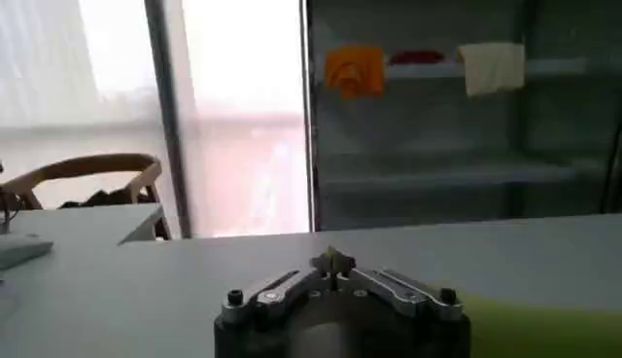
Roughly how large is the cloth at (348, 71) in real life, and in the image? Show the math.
Physical size ≈ 18.1 cm
Opposite edges: (325, 71), (383, 71)
Size in the image = 383 − 325 = 58 px
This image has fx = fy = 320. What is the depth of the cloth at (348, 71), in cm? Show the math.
Distance = focal length × physical size ÷ size in the image = 320 × 18.1 ÷ 58 = 99.9 cm
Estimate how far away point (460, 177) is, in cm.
107.8
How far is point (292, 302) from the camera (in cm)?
14.5
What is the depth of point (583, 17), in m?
1.06
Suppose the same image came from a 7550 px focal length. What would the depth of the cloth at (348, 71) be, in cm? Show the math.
Distance = focal length × physical size ÷ size in the image = 7550 × 18.1 ÷ 58 = 2356.1 cm
